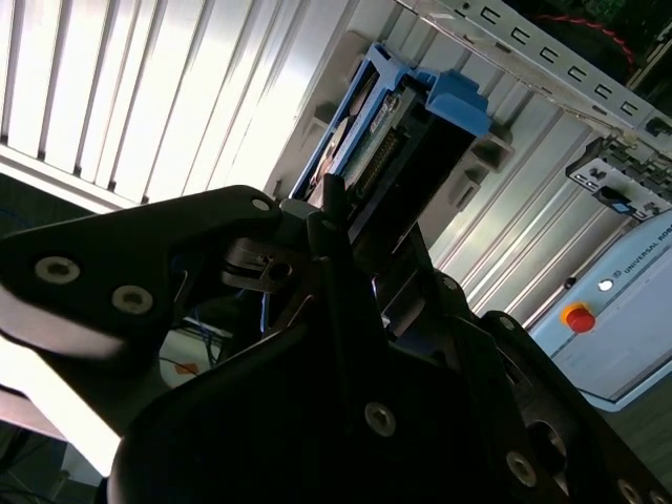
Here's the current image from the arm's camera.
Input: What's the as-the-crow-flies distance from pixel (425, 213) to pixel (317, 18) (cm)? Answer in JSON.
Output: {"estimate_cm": 23.0}
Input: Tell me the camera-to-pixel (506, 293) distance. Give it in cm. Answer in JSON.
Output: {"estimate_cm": 54.4}
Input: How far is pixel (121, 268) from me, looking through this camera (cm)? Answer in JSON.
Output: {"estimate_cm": 7.4}
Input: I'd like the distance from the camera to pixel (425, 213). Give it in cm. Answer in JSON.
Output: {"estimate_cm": 47.4}
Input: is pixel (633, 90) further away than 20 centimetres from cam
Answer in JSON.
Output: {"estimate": true}
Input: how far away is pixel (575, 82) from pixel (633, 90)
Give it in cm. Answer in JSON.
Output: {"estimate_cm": 20.7}
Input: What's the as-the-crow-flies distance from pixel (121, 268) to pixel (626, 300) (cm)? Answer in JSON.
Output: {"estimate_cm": 58.4}
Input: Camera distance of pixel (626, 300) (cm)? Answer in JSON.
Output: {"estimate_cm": 50.2}
